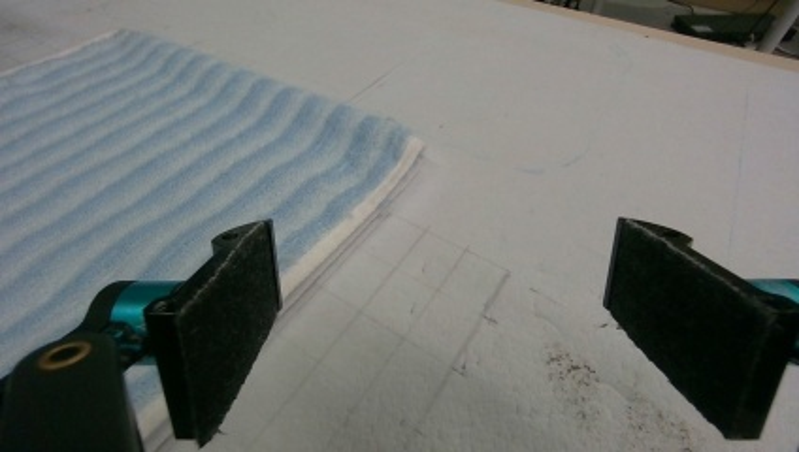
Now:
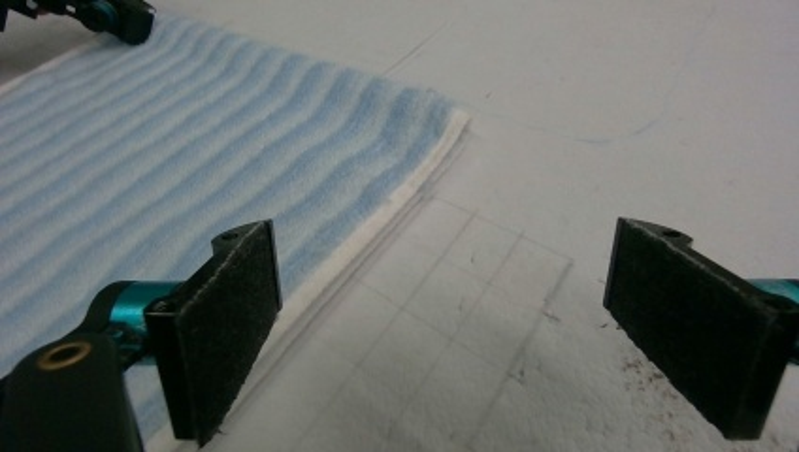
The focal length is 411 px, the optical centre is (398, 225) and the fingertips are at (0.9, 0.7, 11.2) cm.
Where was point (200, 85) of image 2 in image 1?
[169, 101]
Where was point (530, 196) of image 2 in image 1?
[475, 216]
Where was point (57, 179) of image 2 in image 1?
[17, 185]
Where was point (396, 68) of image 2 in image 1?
[358, 97]
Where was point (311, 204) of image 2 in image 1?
[279, 216]
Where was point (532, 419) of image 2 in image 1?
[471, 405]
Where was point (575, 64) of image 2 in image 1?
[516, 104]
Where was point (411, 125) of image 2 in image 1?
[372, 150]
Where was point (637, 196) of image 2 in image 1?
[565, 219]
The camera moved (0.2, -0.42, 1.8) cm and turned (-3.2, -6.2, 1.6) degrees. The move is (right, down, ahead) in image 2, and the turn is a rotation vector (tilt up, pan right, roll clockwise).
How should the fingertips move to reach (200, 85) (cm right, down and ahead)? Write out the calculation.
In image 1: (169, 101)
Lens distortion: small
Corrected for the turn = (169, 101) rotated by (3.2, 6.2, -1.6) degrees = (217, 88)
Shift in x = 217 - 200 = 17 px
Pixels from centre = 217 - 398 = -181 px
Depth = (focal length * move right - pixels from centre * move ahead) / shift = (411 * 0.2 - (-181) * 1.8) / 17 = (82.2 - (-325.8)) / 17 = 408 / 17 = 24.0 cm
Right of the camera = (x - centre x) * depth / focal length = (200 - 398) * 24.0 / 411 = -11.6 cm
Down from the camera = (y - centre y) * depth / focal length = (85 - 225) * 24.0 / 411 = -8.2 cm
From the fingertips = (right, down, depth) - fingertips = (-11.6, -8.2, 24.0) - (0.9, 0.7, 11.2) = (-12.5, -8.9, 12.8) cm
Between the fingers? no
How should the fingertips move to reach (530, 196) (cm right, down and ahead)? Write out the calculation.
In image 1: (475, 216)
Lens distortion: small
Corrected for the turn = (475, 216) rotated by (3.2, 6.2, -1.6) degrees = (522, 190)
Shift in x = 522 - 530 = -8 px, too small to triangulate
Depth by eye ~ 16.2 cm
Right of the camera = (x - centre x) * depth / focal length = (530 - 398) * 16.2 / 411 = 5.2 cm
Down from the camera = (y - centre y) * depth / focal length = (196 - 225) * 16.2 / 411 = -1.1 cm
From the fingertips = (right, down, depth) - fingertips = (5.2, -1.1, 16.2) - (0.9, 0.7, 11.2) = (4.3, -1.8, 5.0) cm
Between the fingers? no
